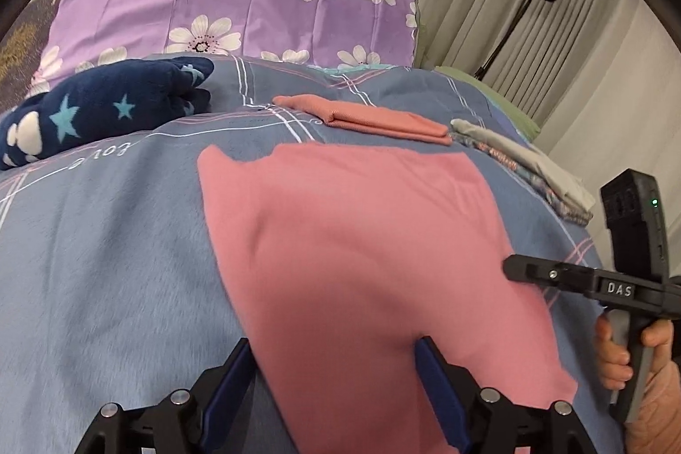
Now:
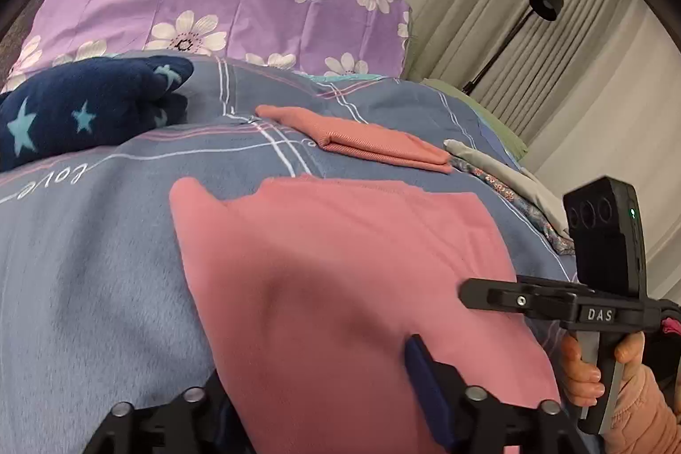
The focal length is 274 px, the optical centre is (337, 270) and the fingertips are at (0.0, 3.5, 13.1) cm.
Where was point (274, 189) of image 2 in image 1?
[285, 151]
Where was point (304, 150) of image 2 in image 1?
[311, 127]
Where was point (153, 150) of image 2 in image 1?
[185, 130]
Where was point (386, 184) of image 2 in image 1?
[382, 148]
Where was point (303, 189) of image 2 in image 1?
[308, 149]
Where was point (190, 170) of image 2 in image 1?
[217, 142]
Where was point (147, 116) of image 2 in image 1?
[177, 106]
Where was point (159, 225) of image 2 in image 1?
[193, 178]
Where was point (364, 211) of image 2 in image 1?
[359, 165]
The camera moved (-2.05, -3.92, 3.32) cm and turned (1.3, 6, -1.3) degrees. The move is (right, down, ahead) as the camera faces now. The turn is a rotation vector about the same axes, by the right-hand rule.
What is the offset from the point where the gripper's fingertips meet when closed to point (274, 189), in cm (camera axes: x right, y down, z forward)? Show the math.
Same point in image 1: (285, 151)
Lens distortion: too large to triangulate
Depth by eye ≈ 16.3 cm
Right of the camera ≈ -3.9 cm
Down from the camera ≈ -5.0 cm
Offset = (right, down, depth) - fingertips = (-3.9, -5.0, 16.3) - (0.0, 3.5, 13.1) = (-3.9, -8.5, 3.2) cm
Between the fingers? no
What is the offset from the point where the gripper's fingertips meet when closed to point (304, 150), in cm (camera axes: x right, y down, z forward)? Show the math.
Same point in image 1: (311, 127)
Lens distortion: large, but it has little effect on this depth
Without the rotation = (311, 127) rotated by (-1.3, -6, 1.3) degrees = (285, 132)
Shift in x = 285 - 304 = -19 px
Pixels from centre = 285 - 337 = -52 px
Depth = (focal length * move right - pixels from centre * move ahead) / shift = (274 * (-2.05) - (-52) * 3.32) / (-19) = (-561.7 - (-172.64)) / (-19) = -389.06 / (-19) = 20.5 cm
Right of the camera ≈ -2.6 cm
Down from the camera ≈ -9.6 cm
Offset = (right, down, depth) - fingertips = (-2.6, -9.6, 20.5) - (0.0, 3.5, 13.1) = (-2.6, -13.1, 7.4) cm
Between the fingers? no
